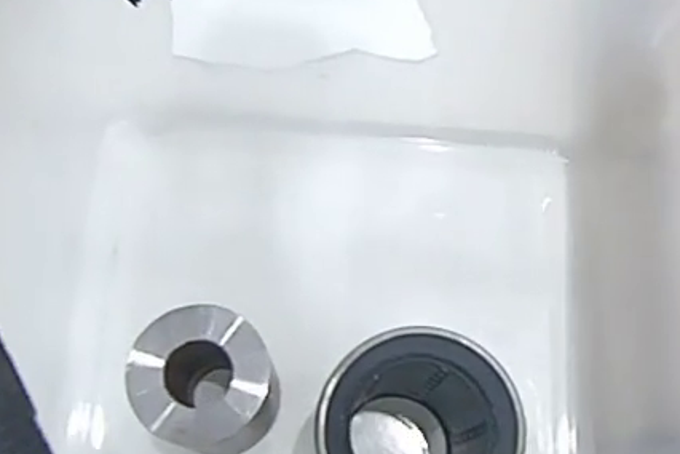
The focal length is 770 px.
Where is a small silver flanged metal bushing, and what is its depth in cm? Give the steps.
Position in the image: (201, 376)
Edges: (138, 415), (267, 351)
Size in pixels = √((267 - 138)² + (415 - 351)²) = 144 px
Real size ≈ 3.7 cm
Distance = focal length × real size / size in pixels = 770 × 3.7 / 144 = 19.8 cm
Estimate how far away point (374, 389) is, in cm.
20.6
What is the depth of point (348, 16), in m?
0.220
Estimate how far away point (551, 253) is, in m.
0.275
